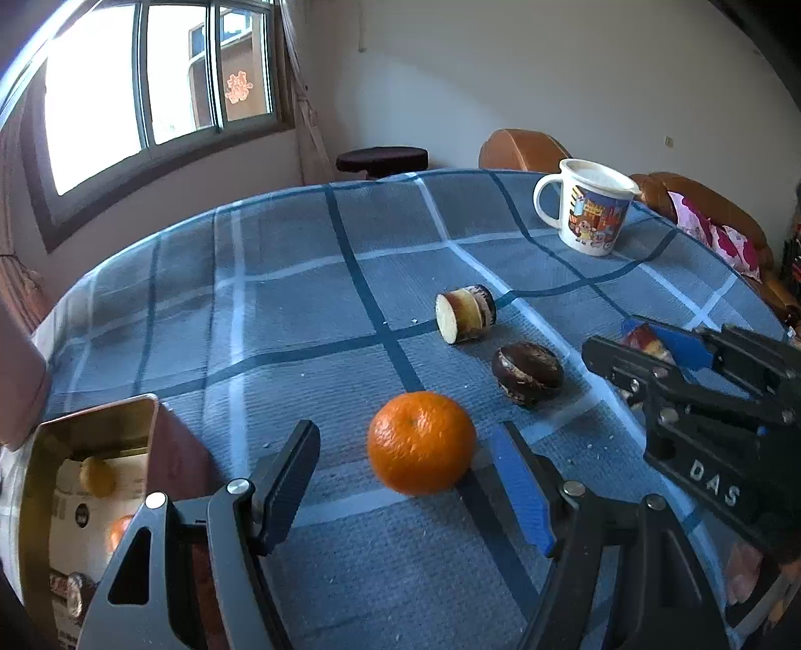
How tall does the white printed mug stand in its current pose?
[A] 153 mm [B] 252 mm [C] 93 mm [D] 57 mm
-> [C]
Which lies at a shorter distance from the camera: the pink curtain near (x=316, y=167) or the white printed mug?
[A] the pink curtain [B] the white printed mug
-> [B]
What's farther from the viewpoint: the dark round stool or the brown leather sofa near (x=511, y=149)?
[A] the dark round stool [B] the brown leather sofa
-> [A]
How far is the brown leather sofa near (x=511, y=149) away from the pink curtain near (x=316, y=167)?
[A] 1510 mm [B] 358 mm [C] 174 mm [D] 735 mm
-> [A]
